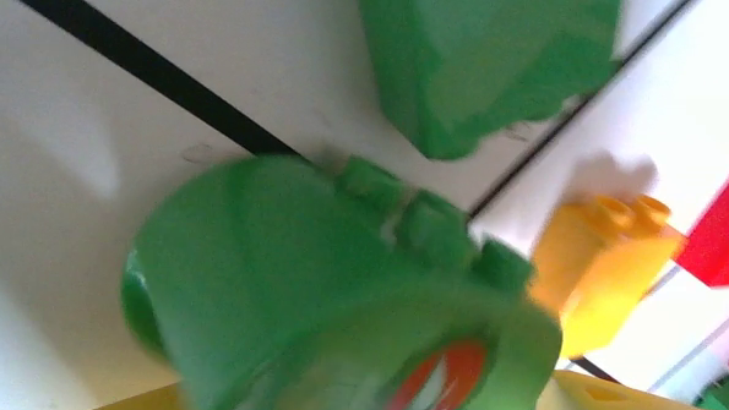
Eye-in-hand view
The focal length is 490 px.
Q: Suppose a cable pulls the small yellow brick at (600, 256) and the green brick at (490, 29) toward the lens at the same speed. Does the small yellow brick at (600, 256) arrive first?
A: no
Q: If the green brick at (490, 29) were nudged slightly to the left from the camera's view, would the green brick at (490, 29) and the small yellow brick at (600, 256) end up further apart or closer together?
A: further apart
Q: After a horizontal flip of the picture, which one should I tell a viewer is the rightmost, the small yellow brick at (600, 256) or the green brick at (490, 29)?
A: the green brick
